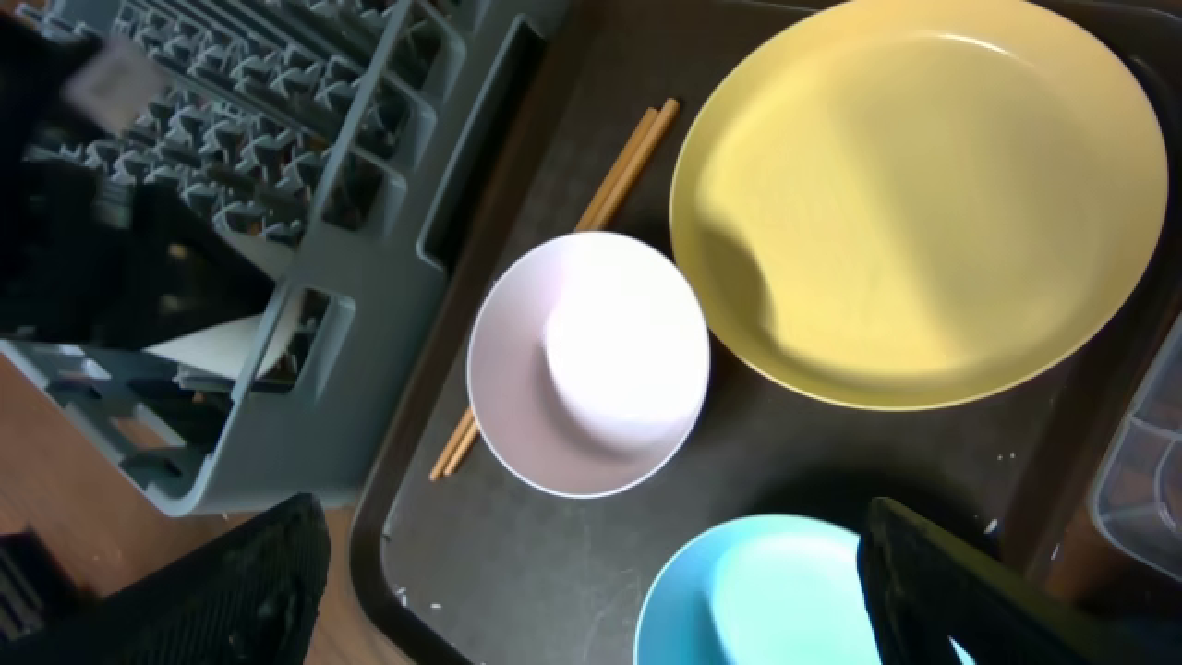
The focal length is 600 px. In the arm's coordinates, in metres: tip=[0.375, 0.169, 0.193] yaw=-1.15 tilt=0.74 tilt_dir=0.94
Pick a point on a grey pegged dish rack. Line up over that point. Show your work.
Grey pegged dish rack: at (314, 128)
Spot straight below the gripper: (768, 486)
Gap right in the image ≈ -0.291 m
Gap up in the image ≈ 0.233 m
Image right, in the arm's axes = (cos(yaw), sin(yaw)) = (cos(-1.15), sin(-1.15)) = (0.408, -0.913)
Image up, in the arm's axes = (-sin(yaw), cos(yaw)) = (0.913, 0.408)
Move = gap right * image right + gap up * image up = -0.291 * (0.408, -0.913) + 0.233 * (0.913, 0.408) = (0.094, 0.361) m
New position = tip + move = (0.375, 0.169) + (0.094, 0.361) = (0.469, 0.530) m
Distance to move = sqrt(0.094^2 + 0.361^2) = 0.373 m
Lined up to begin with (within 0.02 m)? 0.373 >= 0.02, so no
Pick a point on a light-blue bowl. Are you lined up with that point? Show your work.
Light-blue bowl: at (752, 603)
Spot straight below the gripper: (768, 486)
Gap right in the image ≈ -0.008 m
Gap up in the image ≈ -0.050 m
Image right, in the arm's axes = (cos(yaw), sin(yaw)) = (cos(-1.15), sin(-1.15)) = (0.408, -0.913)
Image up, in the arm's axes = (-sin(yaw), cos(yaw)) = (0.913, 0.408)
Move = gap right * image right + gap up * image up = -0.008 * (0.408, -0.913) + (-0.050) * (0.913, 0.408) = (-0.049, -0.013) m
New position = tip + move = (0.375, 0.169) + (-0.049, -0.013) = (0.326, 0.156) m
Distance to move = sqrt((-0.049)^2 + (-0.013)^2) = 0.051 m
Lined up (within 0.02 m)? 0.051 >= 0.02, so no
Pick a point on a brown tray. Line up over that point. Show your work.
Brown tray: at (519, 569)
Spot straight below the gripper: (768, 486)
Gap right in the image ≈ -0.129 m
Gap up in the image ≈ -0.048 m
Image right, in the arm's axes = (cos(yaw), sin(yaw)) = (cos(-1.15), sin(-1.15)) = (0.408, -0.913)
Image up, in the arm's axes = (-sin(yaw), cos(yaw)) = (0.913, 0.408)
Move = gap right * image right + gap up * image up = -0.129 * (0.408, -0.913) + (-0.048) * (0.913, 0.408) = (-0.096, 0.098) m
New position = tip + move = (0.375, 0.169) + (-0.096, 0.098) = (0.279, 0.267) m
Distance to move = sqrt((-0.096)^2 + 0.098^2) = 0.137 m
Lined up to begin with (within 0.02 m)? 0.137 >= 0.02, so no
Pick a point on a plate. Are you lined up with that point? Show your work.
Plate: at (916, 202)
Spot straight below the gripper: (768, 486)
Gap right in the image ≈ 0.071 m
Gap up in the image ≈ 0.124 m
Image right, in the arm's axes = (cos(yaw), sin(yaw)) = (cos(-1.15), sin(-1.15)) = (0.408, -0.913)
Image up, in the arm's axes = (-sin(yaw), cos(yaw)) = (0.913, 0.408)
Move = gap right * image right + gap up * image up = 0.071 * (0.408, -0.913) + 0.124 * (0.913, 0.408) = (0.142, -0.014) m
New position = tip + move = (0.375, 0.169) + (0.142, -0.014) = (0.517, 0.155) m
Distance to move = sqrt(0.142^2 + (-0.014)^2) = 0.143 m
Lined up (within 0.02 m)? 0.143 >= 0.02, so no
